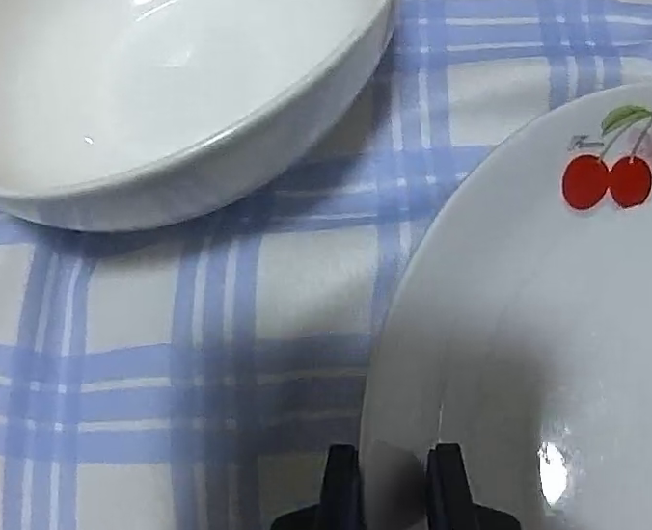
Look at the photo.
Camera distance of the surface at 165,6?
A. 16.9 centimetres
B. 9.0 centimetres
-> A.
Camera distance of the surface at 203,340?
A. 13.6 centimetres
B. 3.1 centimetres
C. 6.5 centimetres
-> A.
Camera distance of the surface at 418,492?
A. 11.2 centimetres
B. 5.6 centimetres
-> A.
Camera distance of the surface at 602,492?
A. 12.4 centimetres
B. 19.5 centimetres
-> A.
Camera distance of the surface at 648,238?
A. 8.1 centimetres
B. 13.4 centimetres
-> B.
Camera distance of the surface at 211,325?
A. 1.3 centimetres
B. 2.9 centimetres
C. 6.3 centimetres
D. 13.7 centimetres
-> D.
